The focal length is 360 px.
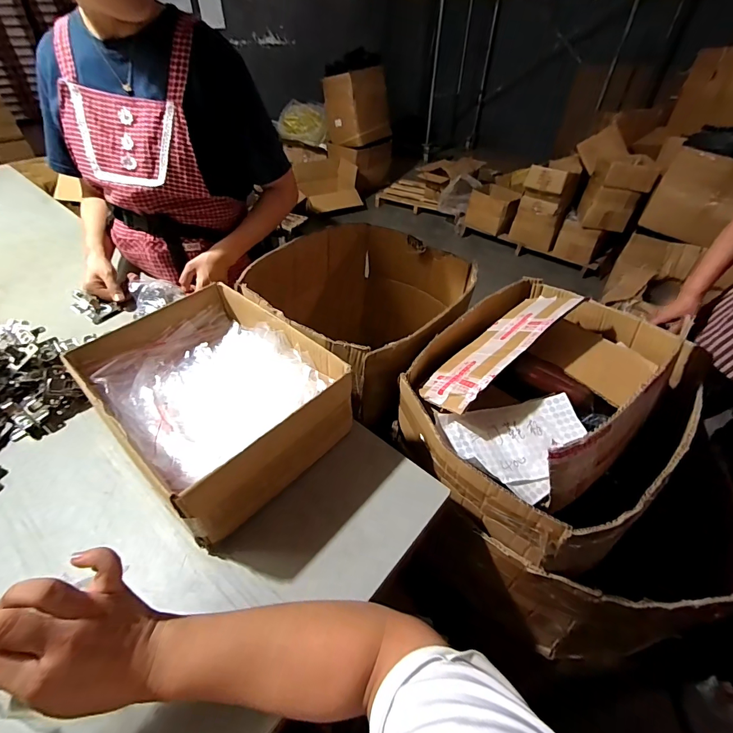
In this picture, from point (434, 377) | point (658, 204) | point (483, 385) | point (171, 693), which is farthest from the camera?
point (658, 204)

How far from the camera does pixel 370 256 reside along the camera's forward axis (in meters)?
1.035

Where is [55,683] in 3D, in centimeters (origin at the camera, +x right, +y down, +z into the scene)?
(-21.9, 22.3, 25.5)

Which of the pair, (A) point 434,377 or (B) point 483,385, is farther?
(A) point 434,377

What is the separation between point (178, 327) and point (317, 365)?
0.255m

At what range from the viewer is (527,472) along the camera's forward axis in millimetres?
518

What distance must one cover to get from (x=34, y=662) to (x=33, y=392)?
48.4 centimetres

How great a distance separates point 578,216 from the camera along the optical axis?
236.7 centimetres

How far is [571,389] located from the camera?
2.267ft

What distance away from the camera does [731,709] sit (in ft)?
1.958

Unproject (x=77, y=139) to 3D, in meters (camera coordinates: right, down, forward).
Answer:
(-0.569, -0.446, 0.713)

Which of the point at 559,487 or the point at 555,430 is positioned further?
the point at 555,430

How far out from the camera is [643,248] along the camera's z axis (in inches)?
81.53

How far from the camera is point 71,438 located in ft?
1.826

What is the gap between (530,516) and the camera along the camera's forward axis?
1.421 feet

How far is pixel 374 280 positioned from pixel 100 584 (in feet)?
3.067

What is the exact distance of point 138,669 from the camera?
287 millimetres

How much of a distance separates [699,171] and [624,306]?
2.439 ft

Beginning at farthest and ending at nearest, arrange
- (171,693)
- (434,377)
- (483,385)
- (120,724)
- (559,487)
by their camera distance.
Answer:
(434,377), (483,385), (559,487), (120,724), (171,693)

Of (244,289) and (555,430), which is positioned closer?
(555,430)

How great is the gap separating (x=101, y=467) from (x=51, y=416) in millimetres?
144

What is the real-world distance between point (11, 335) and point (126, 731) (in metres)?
0.653

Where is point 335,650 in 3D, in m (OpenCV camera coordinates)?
(-0.027, 0.242, 0.309)
